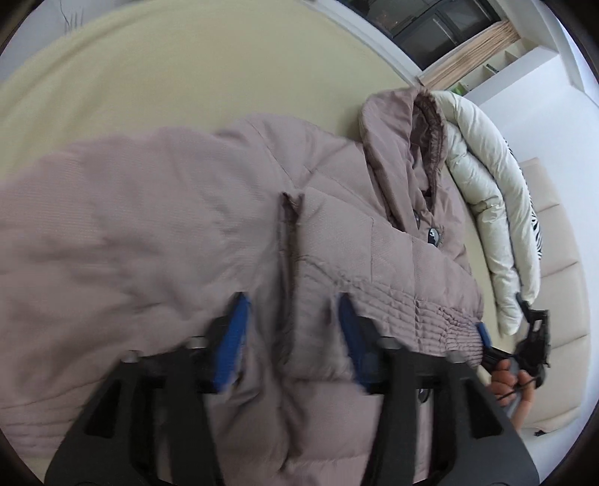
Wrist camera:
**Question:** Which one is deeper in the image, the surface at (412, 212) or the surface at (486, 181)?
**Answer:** In terms of distance to the camera, between the surface at (486, 181) and the surface at (412, 212) the larger belongs to the surface at (486, 181).

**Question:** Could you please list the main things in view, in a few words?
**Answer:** Jacket, bed, rolled white bedding, padded headboard, two grippers, a hand

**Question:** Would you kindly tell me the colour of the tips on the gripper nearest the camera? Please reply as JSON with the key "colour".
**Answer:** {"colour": "blue"}

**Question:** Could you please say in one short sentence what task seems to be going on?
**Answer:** Someone seems to be folding a jacket on a bed using hand-held grippers.

